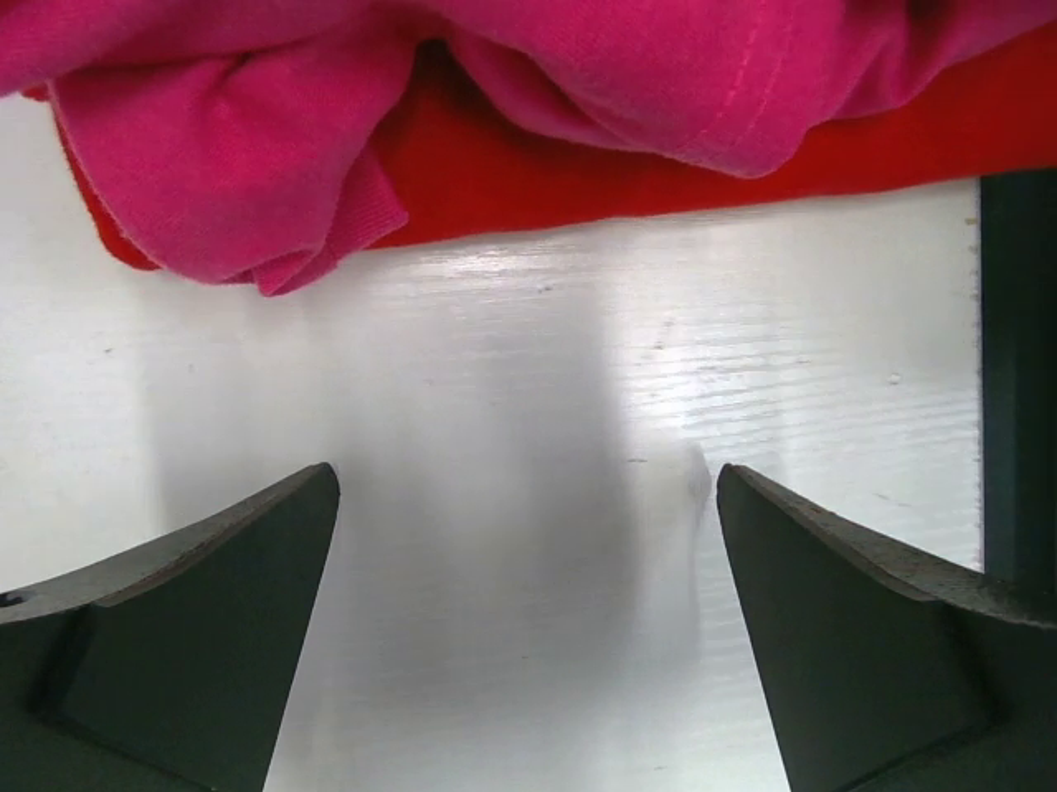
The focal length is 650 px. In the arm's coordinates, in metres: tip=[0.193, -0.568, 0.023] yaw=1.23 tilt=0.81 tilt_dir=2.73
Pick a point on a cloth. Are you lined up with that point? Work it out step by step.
Cloth: at (248, 103)
Going straight down, the gripper lands at: (524, 477)
Error right in the picture ~ -0.042 m
Error up in the picture ~ 0.064 m
Picture right, in the arm's axes = (cos(yaw), sin(yaw)) = (cos(1.23), sin(1.23)) = (0.334, 0.942)
Picture up, in the arm's axes = (-sin(yaw), cos(yaw)) = (-0.942, 0.334)
Move = error right * picture right + error up * picture up = -0.042 * (0.334, 0.942) + 0.064 * (-0.942, 0.334) = (-0.074, -0.018) m
Target = tip + move = (0.193, -0.568) + (-0.074, -0.018) = (0.119, -0.586) m
Length of the move = sqrt((-0.074)**2 + (-0.018)**2) = 0.076 m
Lined up (within 0.02 m)? 0.076 >= 0.02, so no
